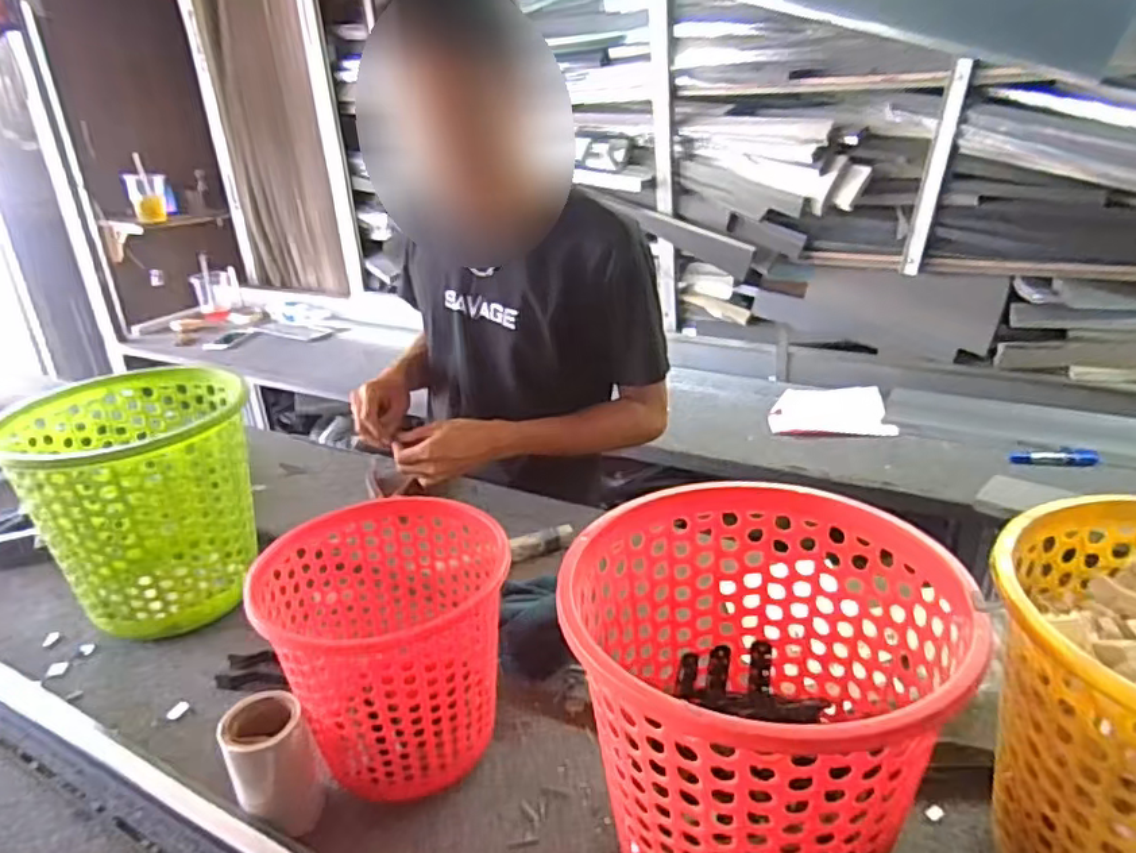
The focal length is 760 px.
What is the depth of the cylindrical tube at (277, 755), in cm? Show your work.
Edge pixels: (250, 694), (299, 837)
Real size ≈ 12.1 cm
Apparent size = √((299 − 250)² + (837 − 694)²) = 151 px
Depth = focal length × real size ÷ apparent size = 760 × 12.1 ÷ 151 = 60.9 cm
